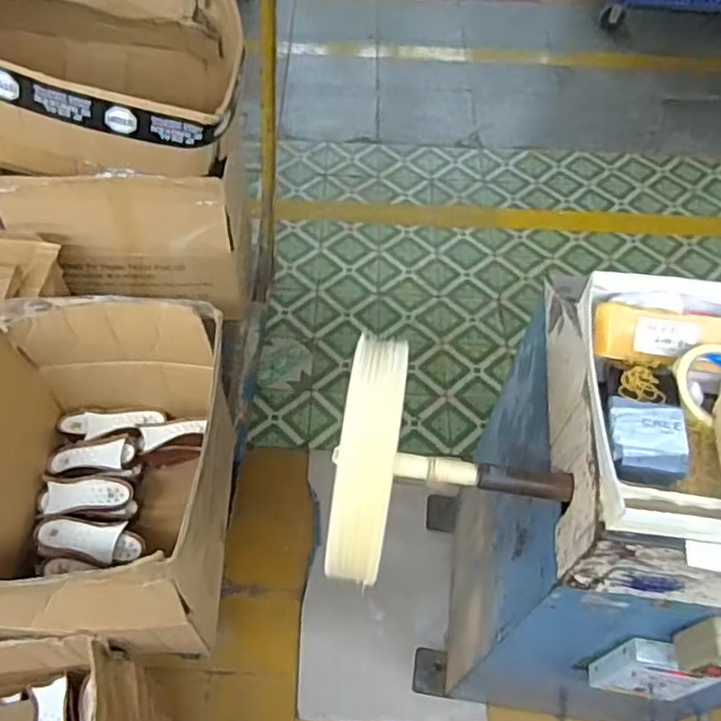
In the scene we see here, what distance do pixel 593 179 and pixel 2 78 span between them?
2.24m

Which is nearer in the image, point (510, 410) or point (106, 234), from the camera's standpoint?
point (510, 410)

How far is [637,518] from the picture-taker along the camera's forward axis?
628 mm

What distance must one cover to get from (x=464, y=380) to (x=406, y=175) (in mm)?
1019

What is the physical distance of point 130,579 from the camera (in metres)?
0.84

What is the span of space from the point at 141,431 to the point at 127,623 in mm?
487

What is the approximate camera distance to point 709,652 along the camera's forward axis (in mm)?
782

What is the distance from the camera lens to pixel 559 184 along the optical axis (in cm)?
270.3

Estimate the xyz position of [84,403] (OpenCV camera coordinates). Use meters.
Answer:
(-0.598, 0.095, 1.354)

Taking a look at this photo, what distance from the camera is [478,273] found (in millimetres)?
2354

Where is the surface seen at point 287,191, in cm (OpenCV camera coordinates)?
(-28.7, -64.0, 253.1)

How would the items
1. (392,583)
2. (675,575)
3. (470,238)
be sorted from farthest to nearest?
(470,238)
(392,583)
(675,575)

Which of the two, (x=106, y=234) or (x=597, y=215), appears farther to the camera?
(x=597, y=215)

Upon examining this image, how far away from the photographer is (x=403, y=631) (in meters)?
1.53

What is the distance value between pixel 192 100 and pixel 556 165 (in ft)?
5.46

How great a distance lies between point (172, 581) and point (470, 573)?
0.75 metres

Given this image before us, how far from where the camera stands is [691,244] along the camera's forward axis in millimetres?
2517

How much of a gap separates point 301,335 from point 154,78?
2.718 ft

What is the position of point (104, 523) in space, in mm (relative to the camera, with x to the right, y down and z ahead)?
(-501, 318, 1198)

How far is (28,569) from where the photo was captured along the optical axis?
45.88 inches

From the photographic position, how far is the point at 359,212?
249.2cm

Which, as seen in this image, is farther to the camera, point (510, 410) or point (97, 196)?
point (97, 196)

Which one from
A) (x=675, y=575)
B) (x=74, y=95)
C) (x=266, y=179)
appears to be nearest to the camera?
(x=675, y=575)
